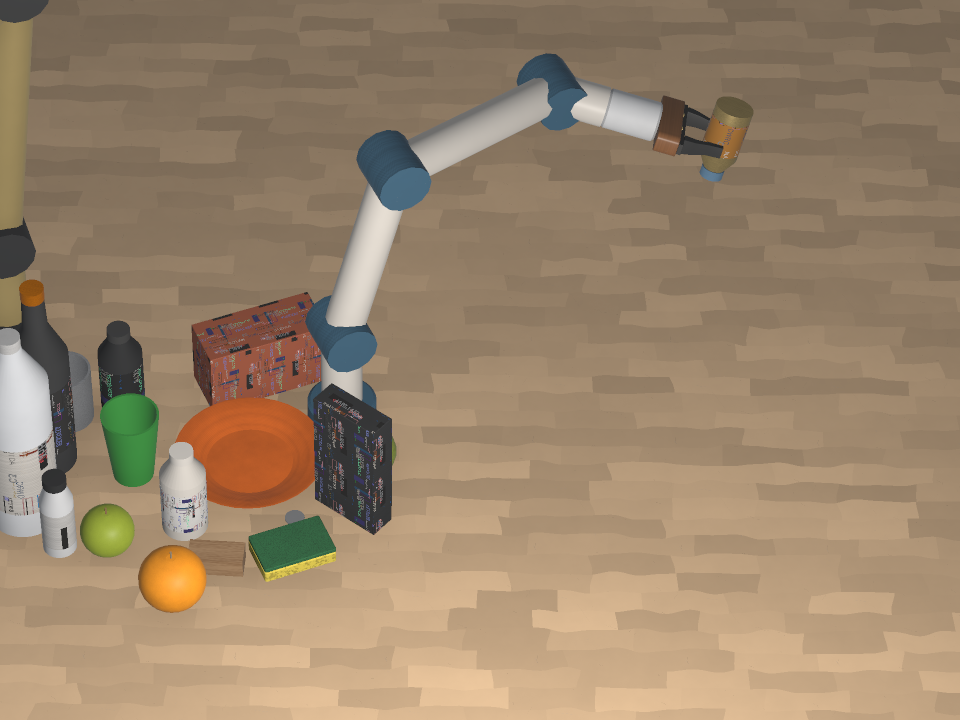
The camera sees the cup at (131, 437) at a depth of 465 centimeters.
The camera sees the block at (220, 556) at a depth of 462 centimeters.
The camera sees the spot at pixel (662, 146) at a depth of 473 centimeters.
The camera sees the bottle at (726, 135) at a depth of 474 centimeters.
The camera sees the box at (256, 351) at a depth of 478 centimeters.
The camera sees the spot at pixel (759, 257) at a depth of 505 centimeters.
